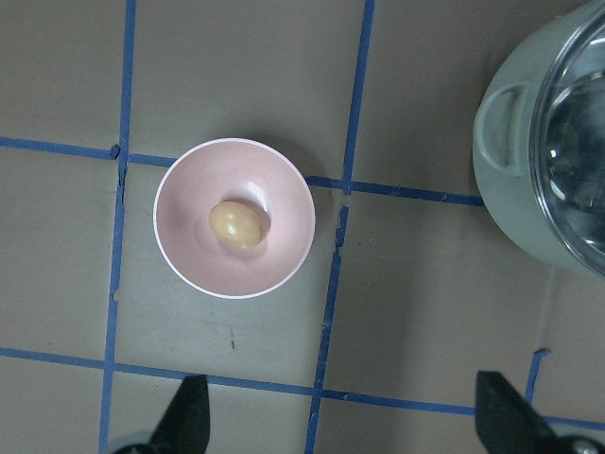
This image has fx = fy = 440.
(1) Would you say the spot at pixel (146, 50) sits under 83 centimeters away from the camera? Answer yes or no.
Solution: Yes
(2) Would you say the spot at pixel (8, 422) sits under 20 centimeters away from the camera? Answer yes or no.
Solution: No
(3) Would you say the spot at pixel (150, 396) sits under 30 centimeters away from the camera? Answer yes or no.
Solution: No
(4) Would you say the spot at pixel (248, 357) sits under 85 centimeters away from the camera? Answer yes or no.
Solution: Yes
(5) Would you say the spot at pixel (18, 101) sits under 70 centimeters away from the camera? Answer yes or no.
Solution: Yes
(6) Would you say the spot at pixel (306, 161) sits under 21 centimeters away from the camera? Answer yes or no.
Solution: No
